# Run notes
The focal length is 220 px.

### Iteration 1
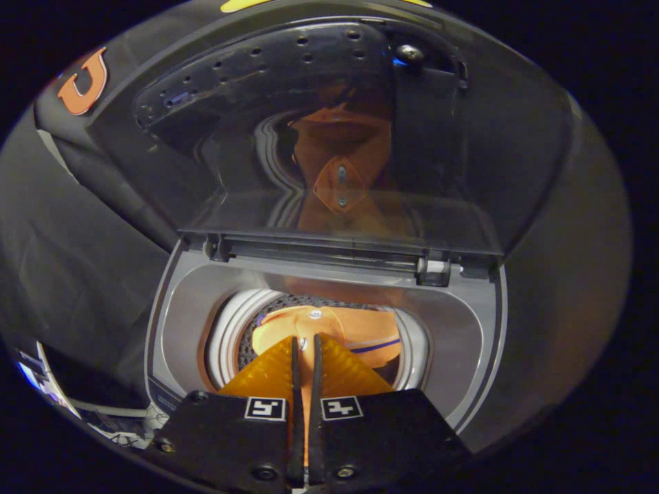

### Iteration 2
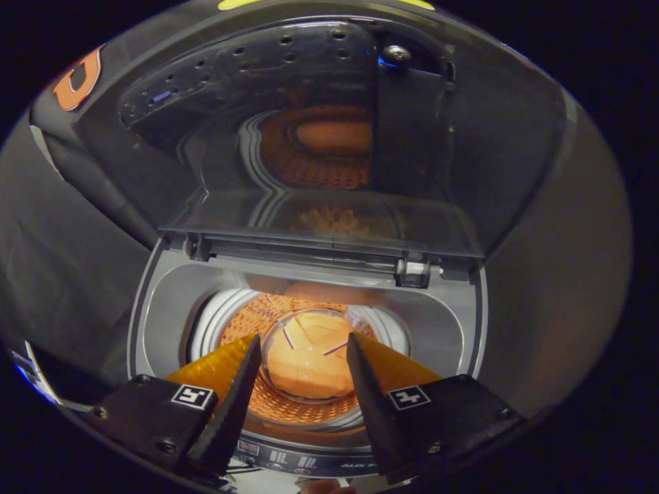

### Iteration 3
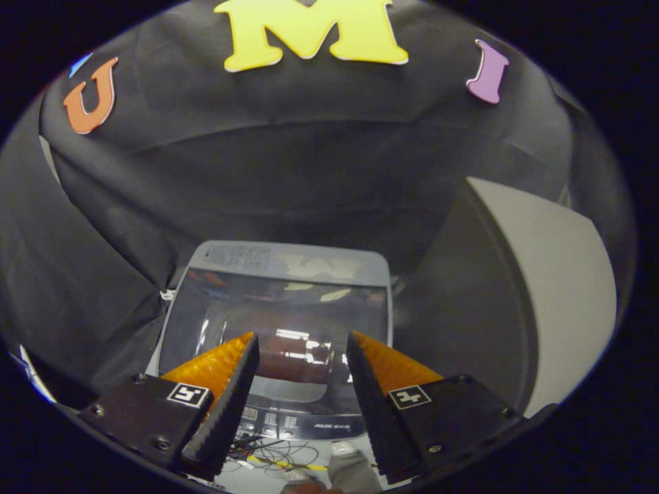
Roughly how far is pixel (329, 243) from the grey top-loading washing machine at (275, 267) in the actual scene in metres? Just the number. 0.469
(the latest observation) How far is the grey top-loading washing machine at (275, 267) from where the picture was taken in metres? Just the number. 0.359
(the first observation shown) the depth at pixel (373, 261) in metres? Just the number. 0.201
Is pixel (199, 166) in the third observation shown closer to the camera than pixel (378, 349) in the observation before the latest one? no
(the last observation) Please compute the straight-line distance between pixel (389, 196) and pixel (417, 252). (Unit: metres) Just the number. 0.374
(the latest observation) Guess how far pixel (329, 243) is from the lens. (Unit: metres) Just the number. 0.816
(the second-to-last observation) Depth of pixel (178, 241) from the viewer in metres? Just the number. 0.235
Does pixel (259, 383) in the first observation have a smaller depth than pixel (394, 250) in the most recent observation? yes
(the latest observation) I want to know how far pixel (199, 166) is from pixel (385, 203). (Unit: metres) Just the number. 0.546
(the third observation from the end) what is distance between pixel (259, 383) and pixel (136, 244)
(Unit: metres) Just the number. 0.971
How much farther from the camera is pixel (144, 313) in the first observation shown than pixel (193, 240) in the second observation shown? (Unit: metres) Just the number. 0.591
